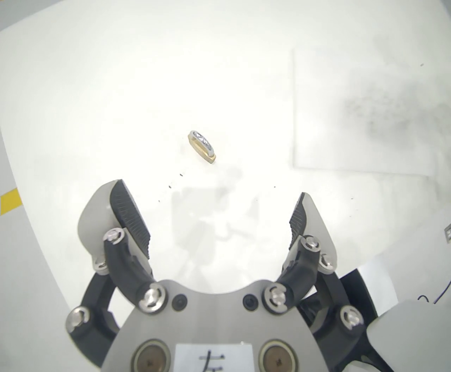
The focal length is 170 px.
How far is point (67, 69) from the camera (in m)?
0.239
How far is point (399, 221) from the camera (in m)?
0.283
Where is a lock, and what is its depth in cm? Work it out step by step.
Pixel: (202, 147)
Opposite edges: (189, 133), (215, 159)
Apparent size = √((215 - 189)² + (159 - 133)²) = 37 px
Actual size ≈ 5.0 cm
Distance from the camera = focal length × actual size / apparent size = 170 × 5.0 / 37 = 23.0 cm
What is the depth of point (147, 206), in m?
0.246
